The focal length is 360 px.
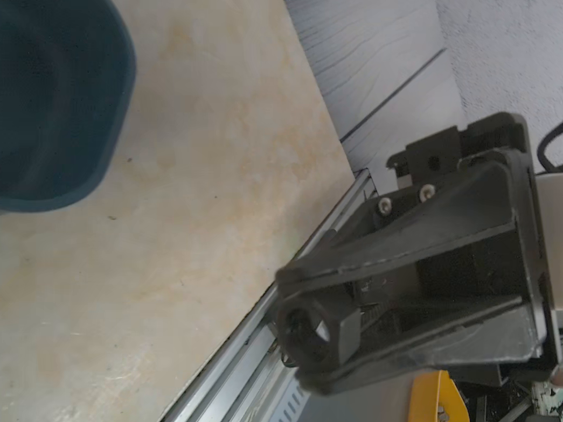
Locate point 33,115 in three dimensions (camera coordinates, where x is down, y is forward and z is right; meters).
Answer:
(-0.055, 0.304, -0.158)

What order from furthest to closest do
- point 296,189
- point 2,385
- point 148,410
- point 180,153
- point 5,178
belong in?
point 296,189 > point 180,153 > point 148,410 > point 5,178 > point 2,385

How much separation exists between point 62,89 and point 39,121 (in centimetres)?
2.9

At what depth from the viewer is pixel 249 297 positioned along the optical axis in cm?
41.5

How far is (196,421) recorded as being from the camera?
330mm

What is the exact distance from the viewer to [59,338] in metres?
0.278

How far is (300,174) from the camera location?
54.7cm

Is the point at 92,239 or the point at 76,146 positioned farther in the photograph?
the point at 92,239

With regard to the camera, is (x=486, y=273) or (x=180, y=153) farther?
(x=180, y=153)

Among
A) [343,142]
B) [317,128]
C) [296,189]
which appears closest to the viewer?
[296,189]

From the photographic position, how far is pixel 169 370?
32.5 centimetres

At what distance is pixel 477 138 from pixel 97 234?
281 millimetres

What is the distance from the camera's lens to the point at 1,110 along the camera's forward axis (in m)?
0.292

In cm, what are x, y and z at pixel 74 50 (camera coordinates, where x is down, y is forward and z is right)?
(-10.0, 31.6, -13.6)

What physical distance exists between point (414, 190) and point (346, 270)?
58mm

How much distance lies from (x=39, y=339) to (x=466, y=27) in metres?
0.652

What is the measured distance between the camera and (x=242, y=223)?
1.420 ft

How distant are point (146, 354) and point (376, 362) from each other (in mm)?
269

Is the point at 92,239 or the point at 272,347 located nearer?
the point at 92,239

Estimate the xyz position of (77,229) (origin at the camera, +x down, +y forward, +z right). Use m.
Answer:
(0.016, 0.306, -0.139)

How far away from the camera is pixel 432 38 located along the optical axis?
0.609 metres

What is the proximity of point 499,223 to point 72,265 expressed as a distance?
28.8cm

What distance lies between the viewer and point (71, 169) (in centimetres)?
26.8
